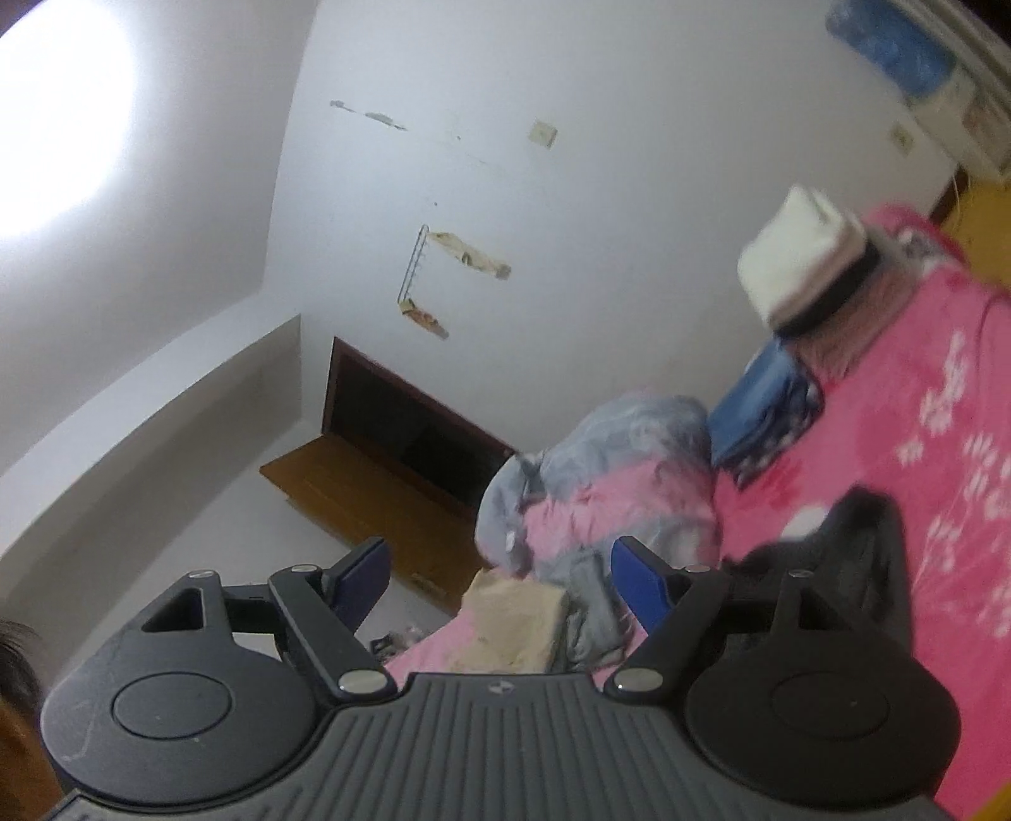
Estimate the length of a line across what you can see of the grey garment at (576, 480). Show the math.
Actual size ≈ 60.3 cm
Endpoints: (475, 534), (706, 412)
Apparent size = √((706 - 475)² + (534 - 412)²) = 261 px
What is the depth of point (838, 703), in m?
0.04
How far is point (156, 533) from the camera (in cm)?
216.1
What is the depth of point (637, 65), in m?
1.20
